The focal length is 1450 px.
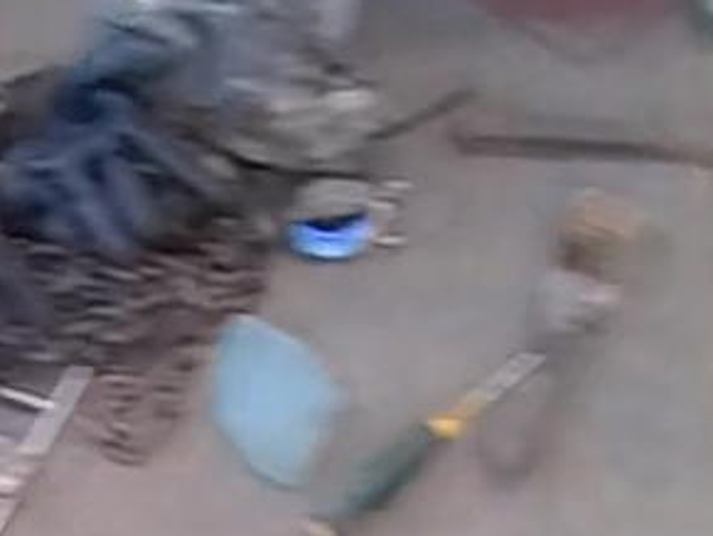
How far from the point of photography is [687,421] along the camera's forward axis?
0.781m

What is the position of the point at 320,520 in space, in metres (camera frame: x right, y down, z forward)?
(-0.018, 0.128, 0.748)

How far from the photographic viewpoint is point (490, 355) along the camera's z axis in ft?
2.602

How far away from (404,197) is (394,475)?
7.47 inches

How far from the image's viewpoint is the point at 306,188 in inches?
34.57

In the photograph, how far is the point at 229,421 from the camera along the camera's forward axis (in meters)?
0.781

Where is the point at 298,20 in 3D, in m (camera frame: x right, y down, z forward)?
(-0.035, -0.152, 0.883)

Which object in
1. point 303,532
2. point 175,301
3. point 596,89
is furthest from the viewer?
point 596,89

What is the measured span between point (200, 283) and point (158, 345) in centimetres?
4.8

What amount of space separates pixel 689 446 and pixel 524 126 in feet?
0.762

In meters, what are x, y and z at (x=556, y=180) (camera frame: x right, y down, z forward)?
(0.121, -0.053, 0.878)

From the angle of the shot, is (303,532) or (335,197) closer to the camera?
(303,532)

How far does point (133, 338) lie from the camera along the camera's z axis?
2.666 feet

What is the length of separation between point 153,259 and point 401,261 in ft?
0.477

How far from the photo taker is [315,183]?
2.878ft

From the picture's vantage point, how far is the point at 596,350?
31.70 inches

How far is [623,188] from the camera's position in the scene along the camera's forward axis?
34.45 inches

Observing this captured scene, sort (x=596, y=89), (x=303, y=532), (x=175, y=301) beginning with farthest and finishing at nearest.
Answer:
(x=596, y=89) > (x=175, y=301) > (x=303, y=532)

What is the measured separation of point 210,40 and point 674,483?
36.5 centimetres

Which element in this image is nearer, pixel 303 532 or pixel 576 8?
pixel 303 532

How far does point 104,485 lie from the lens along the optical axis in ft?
2.515

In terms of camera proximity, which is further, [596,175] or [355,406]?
[596,175]

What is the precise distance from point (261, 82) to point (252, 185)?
0.063 metres
